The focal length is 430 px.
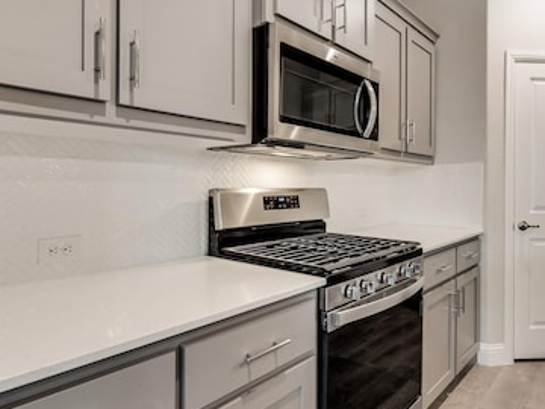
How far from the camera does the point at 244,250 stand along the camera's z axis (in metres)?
1.81

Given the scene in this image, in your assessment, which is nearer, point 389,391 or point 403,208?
point 389,391

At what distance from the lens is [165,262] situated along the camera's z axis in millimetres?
1713

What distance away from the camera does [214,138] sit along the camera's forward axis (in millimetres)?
1491

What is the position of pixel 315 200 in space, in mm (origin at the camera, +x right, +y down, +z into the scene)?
(247, -24, 2336)

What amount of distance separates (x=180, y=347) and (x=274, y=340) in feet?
1.08

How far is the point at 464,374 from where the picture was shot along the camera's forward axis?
2790mm

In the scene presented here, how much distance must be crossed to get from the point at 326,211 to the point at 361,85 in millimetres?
730

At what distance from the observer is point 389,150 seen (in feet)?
8.44

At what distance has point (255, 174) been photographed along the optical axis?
2112 mm

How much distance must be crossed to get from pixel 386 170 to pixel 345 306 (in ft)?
6.40

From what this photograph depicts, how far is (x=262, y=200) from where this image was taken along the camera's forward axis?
2.03m

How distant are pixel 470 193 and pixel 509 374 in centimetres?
125

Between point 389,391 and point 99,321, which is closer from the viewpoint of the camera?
point 99,321

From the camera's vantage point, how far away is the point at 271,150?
1.88m

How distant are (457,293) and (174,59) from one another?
211cm

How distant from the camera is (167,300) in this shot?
1.19 meters

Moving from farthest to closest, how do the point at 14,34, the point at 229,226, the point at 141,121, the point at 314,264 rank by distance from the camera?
the point at 229,226, the point at 314,264, the point at 141,121, the point at 14,34

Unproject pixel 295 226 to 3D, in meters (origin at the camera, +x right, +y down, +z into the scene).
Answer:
(0.13, 0.11, 2.22)

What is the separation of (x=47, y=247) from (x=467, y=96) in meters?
2.82

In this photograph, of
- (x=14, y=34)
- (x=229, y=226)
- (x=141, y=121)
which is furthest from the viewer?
(x=229, y=226)

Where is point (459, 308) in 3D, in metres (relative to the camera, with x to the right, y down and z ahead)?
(1.15, 0.63, 2.54)

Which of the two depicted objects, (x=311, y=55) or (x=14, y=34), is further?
(x=311, y=55)
